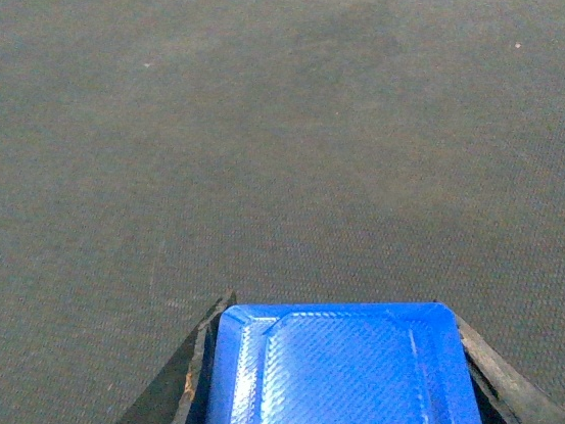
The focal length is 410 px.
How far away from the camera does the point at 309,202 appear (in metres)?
0.222

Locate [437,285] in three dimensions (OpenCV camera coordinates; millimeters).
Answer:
(66, 32, 174)

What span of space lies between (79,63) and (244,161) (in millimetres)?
254

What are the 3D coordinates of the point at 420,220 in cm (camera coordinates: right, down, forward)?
(6.8, 0.4, 20.2)

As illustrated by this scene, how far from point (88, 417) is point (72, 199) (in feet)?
0.457

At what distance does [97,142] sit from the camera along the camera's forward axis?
0.969ft

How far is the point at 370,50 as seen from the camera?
1.125 ft

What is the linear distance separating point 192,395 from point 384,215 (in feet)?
0.517

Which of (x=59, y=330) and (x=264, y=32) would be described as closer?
(x=59, y=330)

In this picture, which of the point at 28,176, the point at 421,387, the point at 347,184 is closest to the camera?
the point at 421,387

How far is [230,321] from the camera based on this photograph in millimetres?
75

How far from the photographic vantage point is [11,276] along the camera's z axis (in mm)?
212

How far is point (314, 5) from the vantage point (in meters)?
0.435

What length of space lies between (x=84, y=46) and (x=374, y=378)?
18.84 inches

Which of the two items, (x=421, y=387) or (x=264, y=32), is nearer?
(x=421, y=387)

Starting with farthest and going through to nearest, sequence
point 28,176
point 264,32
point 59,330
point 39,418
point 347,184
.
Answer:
1. point 264,32
2. point 28,176
3. point 347,184
4. point 59,330
5. point 39,418

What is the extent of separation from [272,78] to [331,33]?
0.090 metres

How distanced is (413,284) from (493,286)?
0.033 m

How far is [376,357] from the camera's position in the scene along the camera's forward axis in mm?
66

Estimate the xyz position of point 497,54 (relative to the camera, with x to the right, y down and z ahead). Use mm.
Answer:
(161, -119, 310)

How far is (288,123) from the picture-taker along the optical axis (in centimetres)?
28.0

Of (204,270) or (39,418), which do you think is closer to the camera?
(39,418)

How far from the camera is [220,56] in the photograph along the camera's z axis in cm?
37.5
